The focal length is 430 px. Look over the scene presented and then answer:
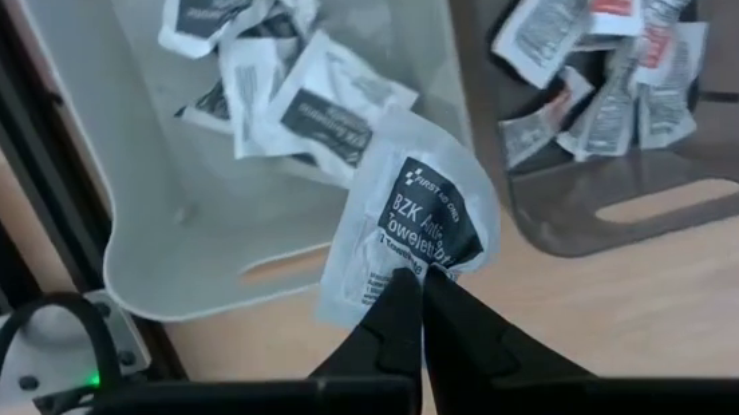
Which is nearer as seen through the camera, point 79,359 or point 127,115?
point 127,115

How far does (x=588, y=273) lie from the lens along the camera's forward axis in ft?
0.819

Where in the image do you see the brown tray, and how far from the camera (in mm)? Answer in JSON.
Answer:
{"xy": [640, 165], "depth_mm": 224}

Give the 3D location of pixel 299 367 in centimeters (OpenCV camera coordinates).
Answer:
(-4.2, 9.7, 26.2)

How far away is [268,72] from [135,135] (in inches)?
2.84

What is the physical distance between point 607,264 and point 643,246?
2.3 cm

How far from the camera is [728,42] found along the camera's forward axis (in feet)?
0.700

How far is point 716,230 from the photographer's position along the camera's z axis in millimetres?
245

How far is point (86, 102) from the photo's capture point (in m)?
0.177

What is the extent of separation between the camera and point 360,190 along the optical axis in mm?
119

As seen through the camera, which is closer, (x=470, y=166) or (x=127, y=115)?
(x=470, y=166)

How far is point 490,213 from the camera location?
0.117 meters

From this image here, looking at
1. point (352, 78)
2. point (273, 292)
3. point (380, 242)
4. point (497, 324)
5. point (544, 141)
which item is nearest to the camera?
point (497, 324)

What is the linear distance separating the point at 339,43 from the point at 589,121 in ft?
0.417

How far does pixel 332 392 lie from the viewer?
35 mm

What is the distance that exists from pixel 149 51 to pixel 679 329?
338 millimetres

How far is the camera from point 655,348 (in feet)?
0.877

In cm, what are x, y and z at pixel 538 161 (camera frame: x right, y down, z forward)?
(8.8, -2.4, 22.3)
